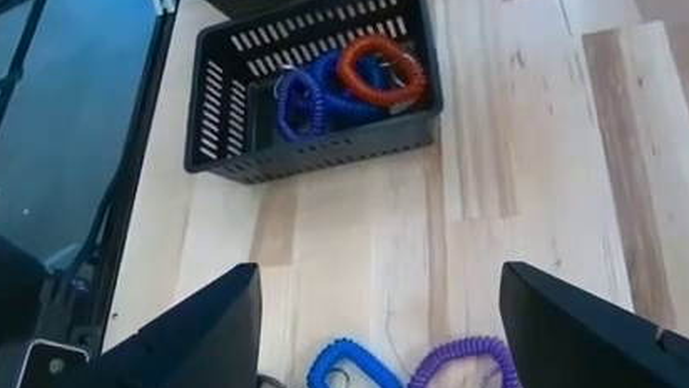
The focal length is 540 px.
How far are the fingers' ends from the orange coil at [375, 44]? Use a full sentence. The distance from the fingertips to the orange coil at [375, 44] is 26.8 centimetres.
